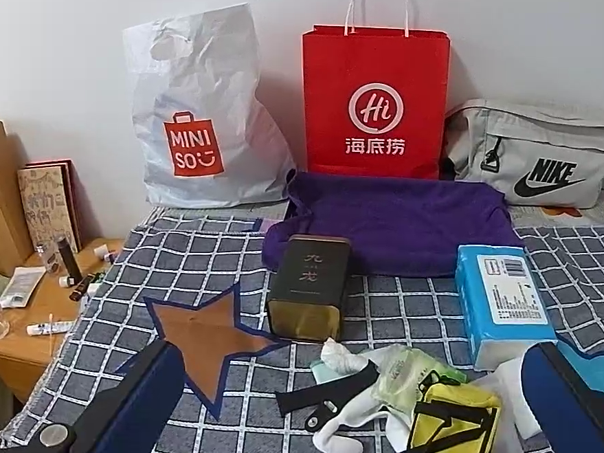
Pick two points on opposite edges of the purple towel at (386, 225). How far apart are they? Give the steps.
True span ≈ 34.1 cm
Opposite edges: (283, 220), (514, 232)
Span in the image = sqrt((514 - 283)^2 + (232 - 220)^2) = 231 px
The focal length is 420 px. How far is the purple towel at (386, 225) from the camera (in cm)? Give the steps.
Depth = focal length * true span / span in the image = 420 * 34.1 / 231 = 62.0 cm
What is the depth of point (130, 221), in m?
0.894
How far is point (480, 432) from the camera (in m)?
0.332
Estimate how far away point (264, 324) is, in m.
0.479
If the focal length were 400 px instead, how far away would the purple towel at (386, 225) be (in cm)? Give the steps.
Depth = focal length * true span / span in the image = 400 * 34.1 / 231 = 59.0 cm
